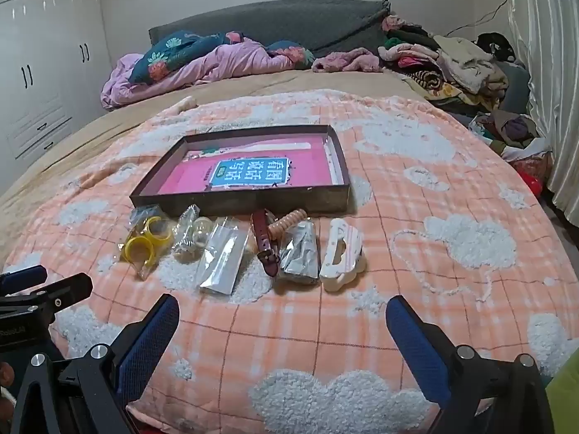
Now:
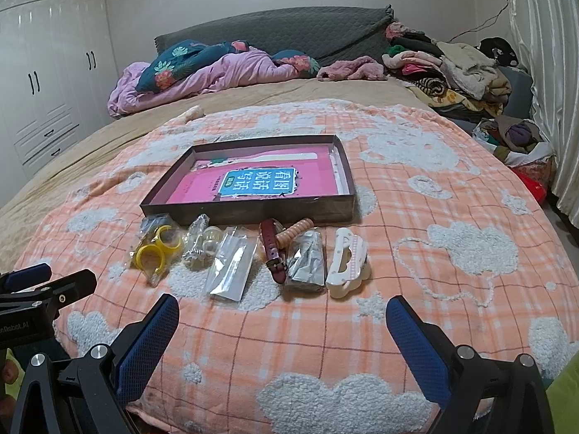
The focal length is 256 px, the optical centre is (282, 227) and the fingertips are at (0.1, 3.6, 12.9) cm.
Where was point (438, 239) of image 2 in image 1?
[436, 231]
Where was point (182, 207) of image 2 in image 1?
[172, 197]
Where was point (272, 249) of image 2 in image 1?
[264, 240]
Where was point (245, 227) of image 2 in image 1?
[236, 218]
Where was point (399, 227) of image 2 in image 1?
[395, 219]
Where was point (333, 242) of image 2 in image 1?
[327, 233]
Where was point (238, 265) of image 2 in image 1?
[229, 257]
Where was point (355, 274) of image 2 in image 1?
[350, 267]
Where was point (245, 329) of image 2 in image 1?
[236, 324]
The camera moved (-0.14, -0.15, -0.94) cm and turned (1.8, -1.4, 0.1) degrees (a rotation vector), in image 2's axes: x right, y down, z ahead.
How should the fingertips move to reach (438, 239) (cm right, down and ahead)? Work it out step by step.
Same point in image 1: (436, 231)
Lens distortion: too large to triangulate
Depth by eye ≈ 27.7 cm
Right of the camera ≈ 19.6 cm
Down from the camera ≈ 1.5 cm
Offset = (right, down, depth) - fingertips = (19.6, 1.5, 27.7) - (0.1, 3.6, 12.9) = (19.5, -2.1, 14.8) cm
Between the fingers? no
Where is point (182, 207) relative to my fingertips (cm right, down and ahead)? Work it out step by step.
Same point in image 1: (172, 197)
Lens distortion: small
Without the rotation = (172, 197) rotated by (-1.8, 1.4, -0.1) degrees = (180, 206)
Shift in x = 180 - 182 = -2 px, too small to triangulate
Depth by eye ≈ 32.5 cm
Right of the camera ≈ -13.5 cm
Down from the camera ≈ -2.7 cm
Offset = (right, down, depth) - fingertips = (-13.5, -2.7, 32.5) - (0.1, 3.6, 12.9) = (-13.6, -6.3, 19.6) cm
Between the fingers? no
